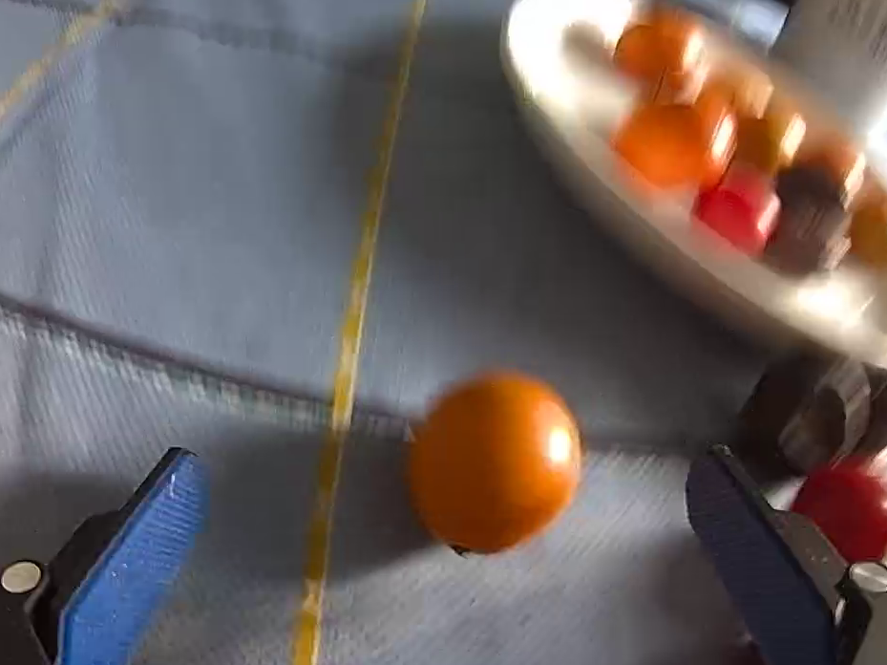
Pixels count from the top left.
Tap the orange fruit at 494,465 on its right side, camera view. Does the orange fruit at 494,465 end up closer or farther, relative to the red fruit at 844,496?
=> Farther.
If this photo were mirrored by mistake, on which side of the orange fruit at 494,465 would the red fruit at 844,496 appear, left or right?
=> Left.
